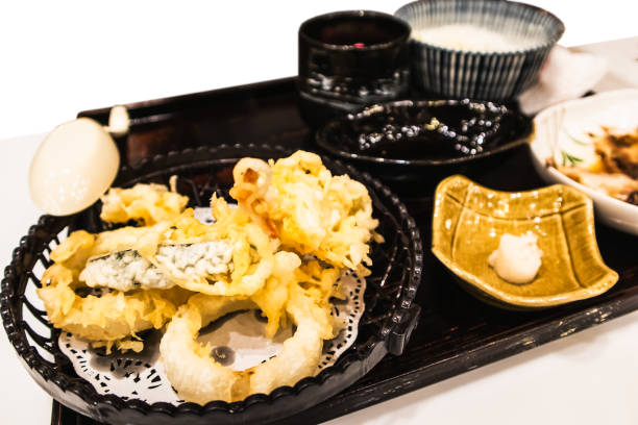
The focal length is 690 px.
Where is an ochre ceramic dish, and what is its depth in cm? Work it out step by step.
Location: (517, 217)
Endpoints: (434, 215), (617, 275)
Apparent size = sqrt((617 - 434)^2 + (275 - 215)^2) = 193 px
Physical size: about 11.5 cm
Depth = focal length * physical size / apparent size = 690 * 11.5 / 193 = 41.1 cm
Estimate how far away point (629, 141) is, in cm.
48.8
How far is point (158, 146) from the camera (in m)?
0.489
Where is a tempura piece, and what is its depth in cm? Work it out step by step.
Location: (258, 377)
Endpoints: (164, 365), (337, 327)
Apparent size = sqrt((337 - 164)^2 + (365 - 327)^2) = 177 px
Physical size: about 8.0 cm
Depth = focal length * physical size / apparent size = 690 * 8.0 / 177 = 31.2 cm
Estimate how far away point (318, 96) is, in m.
0.486
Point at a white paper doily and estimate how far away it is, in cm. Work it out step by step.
Location: (221, 340)
Endpoints: (79, 375), (359, 317)
Apparent size = sqrt((359 - 79)^2 + (375 - 317)^2) = 286 px
Physical size: about 14.1 cm
Depth = focal length * physical size / apparent size = 690 * 14.1 / 286 = 34.0 cm
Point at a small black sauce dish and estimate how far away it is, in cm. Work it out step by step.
Location: (423, 136)
Endpoints: (317, 143), (532, 130)
Apparent size = sqrt((532 - 317)^2 + (143 - 130)^2) = 215 px
Physical size: about 14.8 cm
Depth = focal length * physical size / apparent size = 690 * 14.8 / 215 = 47.5 cm
